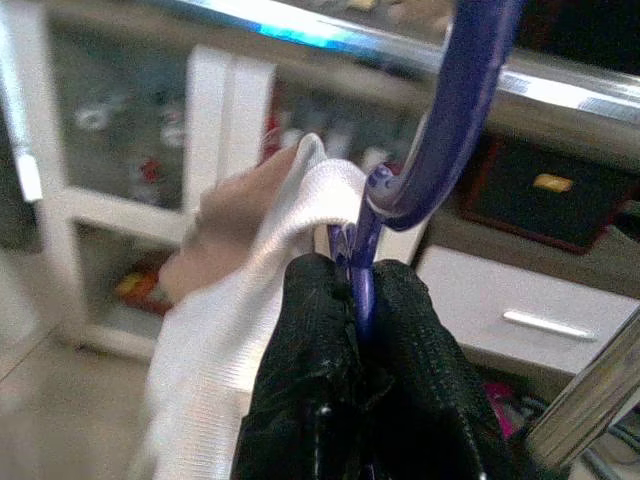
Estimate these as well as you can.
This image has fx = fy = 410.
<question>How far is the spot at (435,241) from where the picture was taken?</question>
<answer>approximately 70.4 cm</answer>
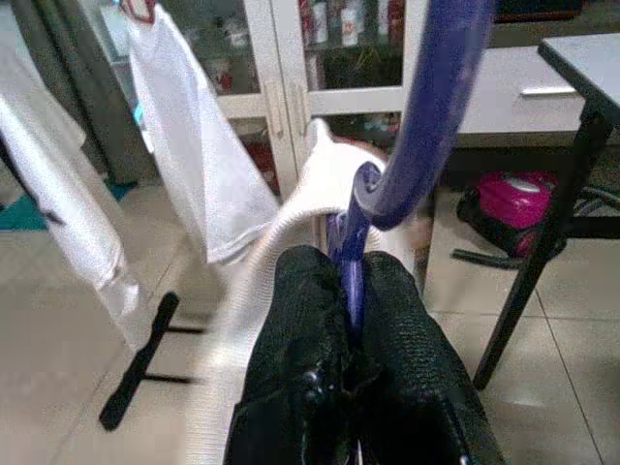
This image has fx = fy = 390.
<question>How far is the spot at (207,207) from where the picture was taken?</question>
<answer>approximately 43.1 cm</answer>
